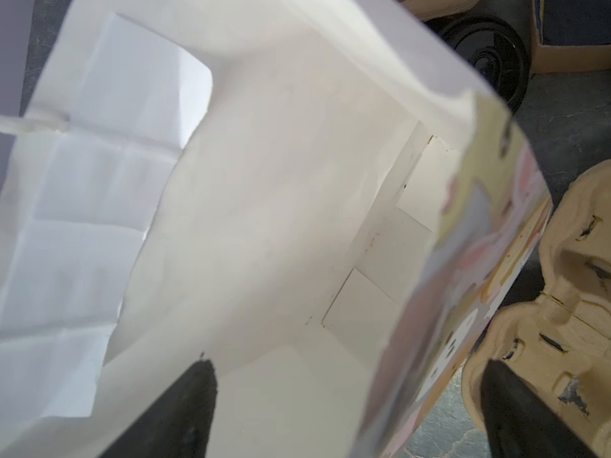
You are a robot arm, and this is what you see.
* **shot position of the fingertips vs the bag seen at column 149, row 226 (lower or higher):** Lower.
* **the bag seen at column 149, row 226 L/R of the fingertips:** Left.
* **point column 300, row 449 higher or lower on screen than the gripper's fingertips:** Lower.
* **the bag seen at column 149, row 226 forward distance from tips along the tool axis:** 4.8 centimeters.
